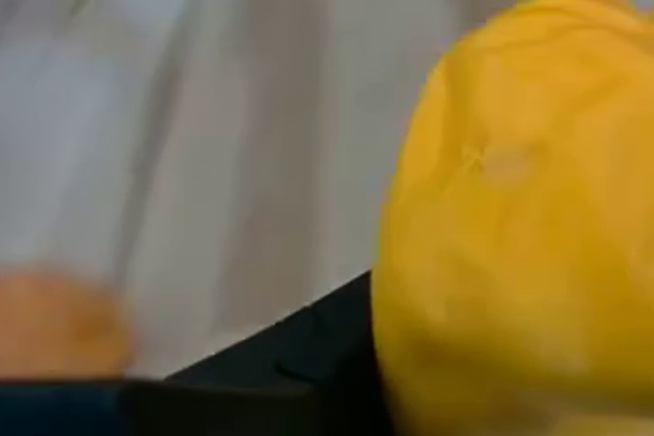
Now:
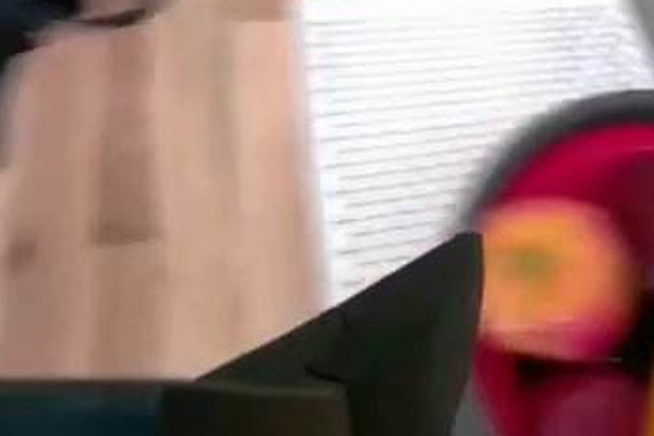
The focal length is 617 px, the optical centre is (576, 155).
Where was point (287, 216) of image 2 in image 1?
out of view
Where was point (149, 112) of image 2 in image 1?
hidden
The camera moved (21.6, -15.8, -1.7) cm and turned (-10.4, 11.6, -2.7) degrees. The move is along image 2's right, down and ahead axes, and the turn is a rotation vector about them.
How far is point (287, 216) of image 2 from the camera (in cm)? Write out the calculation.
Match in image 1: out of view, so can't triangulate
Estimated depth: about 42.8 cm
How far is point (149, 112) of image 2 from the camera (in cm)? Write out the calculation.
Match in image 1: hidden, so can't triangulate
Estimated depth: about 43.9 cm
